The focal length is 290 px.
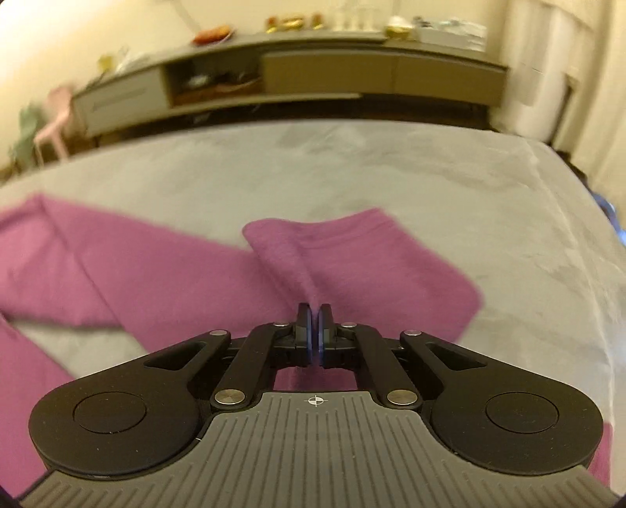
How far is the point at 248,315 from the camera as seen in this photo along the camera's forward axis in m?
0.150

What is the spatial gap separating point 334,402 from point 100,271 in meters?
0.223

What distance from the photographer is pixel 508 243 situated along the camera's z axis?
0.196 meters

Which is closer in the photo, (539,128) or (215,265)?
(215,265)

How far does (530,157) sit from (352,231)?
0.283m

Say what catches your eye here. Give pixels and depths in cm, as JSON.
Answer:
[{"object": "purple pant leg", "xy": [352, 258], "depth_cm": 18.1}, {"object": "grey table", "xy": [430, 176], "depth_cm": 25.0}, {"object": "pants", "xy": [98, 266], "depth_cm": 19.0}]

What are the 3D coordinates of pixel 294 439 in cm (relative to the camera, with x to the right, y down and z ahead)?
(-0.5, 3.6, 4.7)

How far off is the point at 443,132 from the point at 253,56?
1271 mm

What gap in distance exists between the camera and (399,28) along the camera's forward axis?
3.360 feet

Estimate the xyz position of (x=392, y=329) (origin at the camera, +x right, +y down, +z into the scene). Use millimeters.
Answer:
(38, 41, 143)

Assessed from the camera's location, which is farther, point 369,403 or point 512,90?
point 512,90

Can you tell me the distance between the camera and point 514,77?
1004 mm

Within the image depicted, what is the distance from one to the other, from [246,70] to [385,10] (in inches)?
30.30

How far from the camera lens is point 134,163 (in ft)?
0.956

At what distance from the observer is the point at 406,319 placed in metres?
0.146

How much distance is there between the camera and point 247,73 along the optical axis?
1194 millimetres

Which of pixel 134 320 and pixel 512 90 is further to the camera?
pixel 512 90

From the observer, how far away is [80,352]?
144 mm
